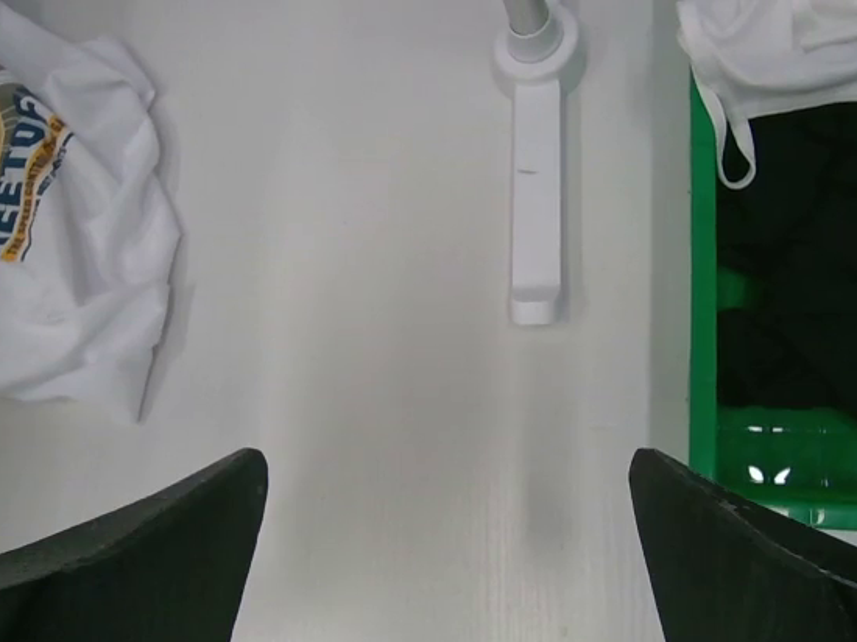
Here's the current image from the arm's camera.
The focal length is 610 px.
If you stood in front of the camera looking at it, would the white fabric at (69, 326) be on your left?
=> no
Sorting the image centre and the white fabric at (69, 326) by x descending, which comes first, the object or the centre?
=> the centre
